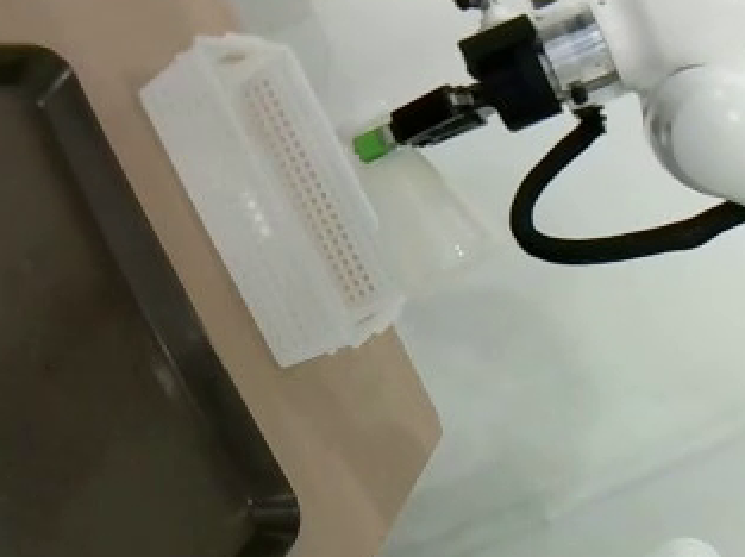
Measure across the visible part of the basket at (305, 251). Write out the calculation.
Physical size ≈ 28.5 cm
Edges: (198, 39), (357, 343)
Size in pixels = √((357 − 198)² + (343 − 39)²) = 343 px
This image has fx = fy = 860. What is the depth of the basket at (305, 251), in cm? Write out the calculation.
Distance = focal length × physical size / size in pixels = 860 × 28.5 / 343 = 71.5 cm
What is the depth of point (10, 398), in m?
0.425
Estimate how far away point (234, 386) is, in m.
0.588
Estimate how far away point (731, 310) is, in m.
1.529
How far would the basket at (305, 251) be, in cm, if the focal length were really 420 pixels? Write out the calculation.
Distance = focal length × physical size / size in pixels = 420 × 28.5 / 343 = 34.9 cm
